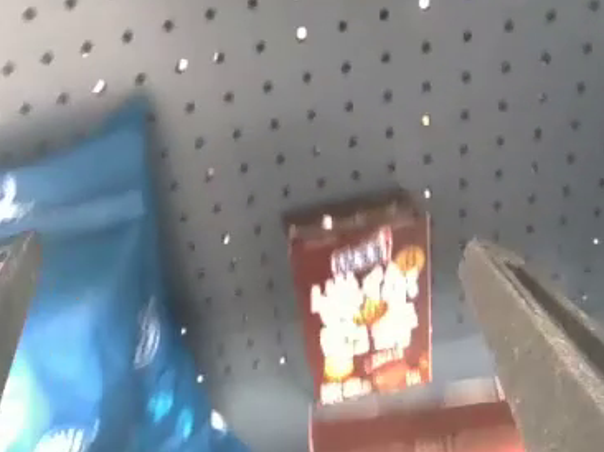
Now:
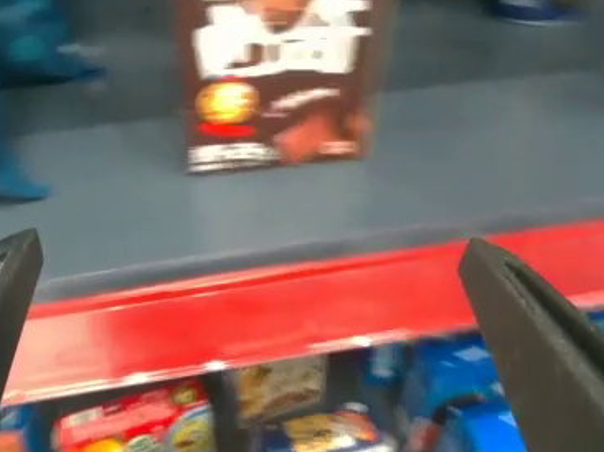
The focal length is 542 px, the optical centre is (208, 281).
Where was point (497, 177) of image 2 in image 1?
out of view
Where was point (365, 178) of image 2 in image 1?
out of view
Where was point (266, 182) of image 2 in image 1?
out of view
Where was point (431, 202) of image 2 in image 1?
out of view
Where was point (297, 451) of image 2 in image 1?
out of view
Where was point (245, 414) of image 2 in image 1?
out of view
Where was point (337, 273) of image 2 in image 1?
out of view
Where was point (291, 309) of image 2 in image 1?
out of view
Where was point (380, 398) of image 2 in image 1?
out of view
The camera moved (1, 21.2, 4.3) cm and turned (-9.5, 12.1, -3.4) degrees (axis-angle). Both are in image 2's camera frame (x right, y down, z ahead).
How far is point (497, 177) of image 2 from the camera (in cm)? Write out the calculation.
In image 1: out of view, so can't triangulate
Estimated depth ~ 28.1 cm
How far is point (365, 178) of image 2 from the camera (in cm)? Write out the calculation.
In image 1: out of view, so can't triangulate
Estimated depth ~ 28.5 cm
